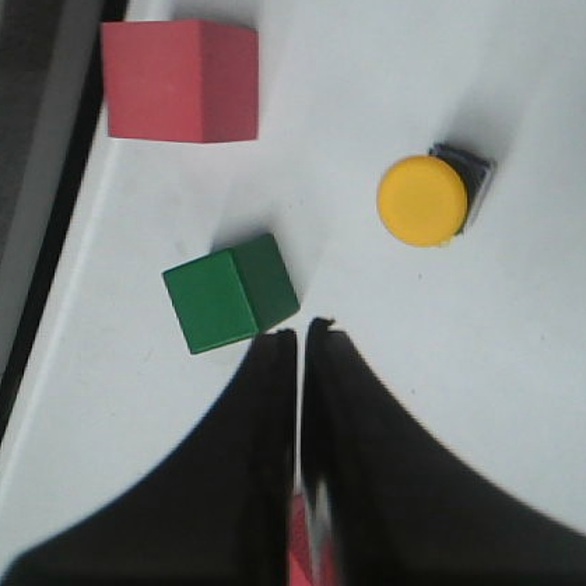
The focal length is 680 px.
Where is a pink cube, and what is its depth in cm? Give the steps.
Location: (183, 76)
Opposite edges: (105, 81), (258, 81)
Apparent span = 258 − 105 = 153 px
True span ≈ 8.1 cm
Distance from the camera = focal length × true span / apparent span = 680 × 8.1 / 153 = 36.0 cm
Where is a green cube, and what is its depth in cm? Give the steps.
Location: (230, 293)
Opposite edges: (176, 314), (287, 274)
Apparent span = √((287 − 176)² + (314 − 274)²) = 118 px
True span ≈ 6.5 cm
Distance from the camera = focal length × true span / apparent span = 680 × 6.5 / 118 = 37.5 cm
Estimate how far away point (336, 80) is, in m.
0.369
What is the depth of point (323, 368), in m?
0.104
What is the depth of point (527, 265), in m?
0.339
